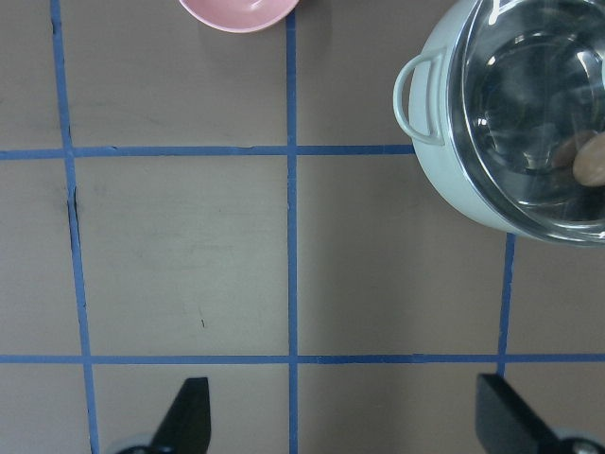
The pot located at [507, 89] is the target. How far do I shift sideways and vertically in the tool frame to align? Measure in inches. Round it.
right: 7 inches, then up: 6 inches
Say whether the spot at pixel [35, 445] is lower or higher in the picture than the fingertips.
lower
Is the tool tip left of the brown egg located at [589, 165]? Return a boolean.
true
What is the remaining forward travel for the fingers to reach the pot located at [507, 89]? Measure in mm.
269 millimetres
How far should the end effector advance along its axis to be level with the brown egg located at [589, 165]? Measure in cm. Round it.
24 centimetres
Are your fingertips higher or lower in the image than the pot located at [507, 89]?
lower
